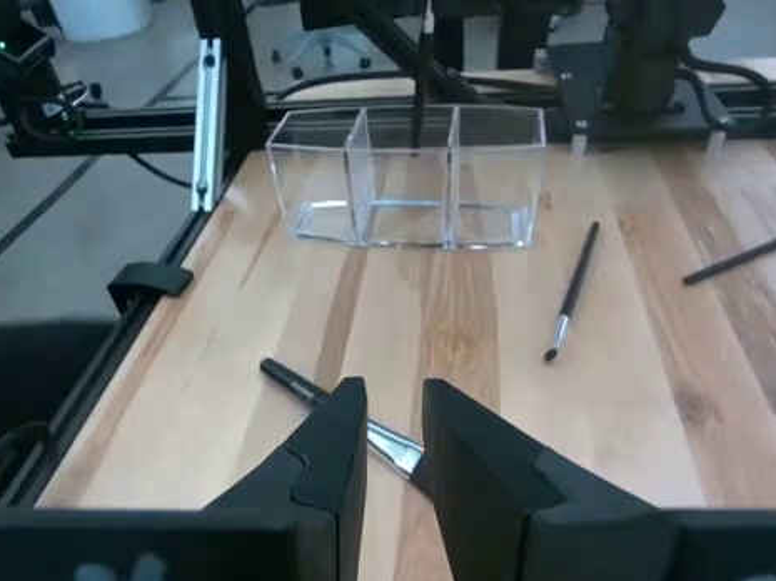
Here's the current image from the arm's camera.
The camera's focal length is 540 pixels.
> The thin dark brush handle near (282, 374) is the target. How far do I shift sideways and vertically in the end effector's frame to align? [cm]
left: 4.5 cm and down: 9.1 cm
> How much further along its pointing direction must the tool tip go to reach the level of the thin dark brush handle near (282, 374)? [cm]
approximately 18.0 cm
